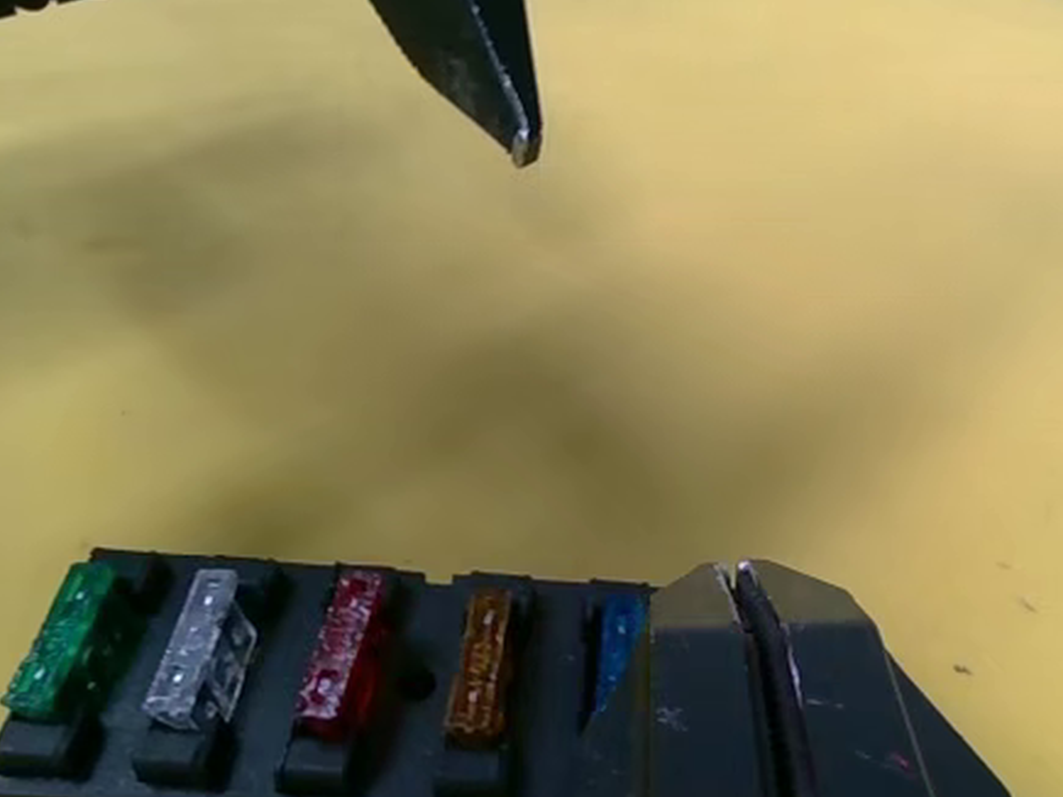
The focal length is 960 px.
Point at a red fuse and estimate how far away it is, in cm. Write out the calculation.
Position in the image: (343, 673)
Edge pixels: (323, 739), (377, 574)
Size in the image = √((377 - 323)² + (739 - 574)²) = 174 px
True size ≈ 2.2 cm
Depth = focal length × true size / size in the image = 960 × 2.2 / 174 = 12.1 cm
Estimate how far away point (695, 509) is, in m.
0.183
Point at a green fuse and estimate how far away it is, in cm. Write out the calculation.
Position in the image: (81, 644)
Edge pixels: (42, 721), (116, 578)
Size in the image = √((116 - 42)² + (721 - 578)²) = 161 px
True size ≈ 1.9 cm
Depth = focal length × true size / size in the image = 960 × 1.9 / 161 = 11.3 cm
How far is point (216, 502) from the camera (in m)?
0.173
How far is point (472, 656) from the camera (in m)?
0.118
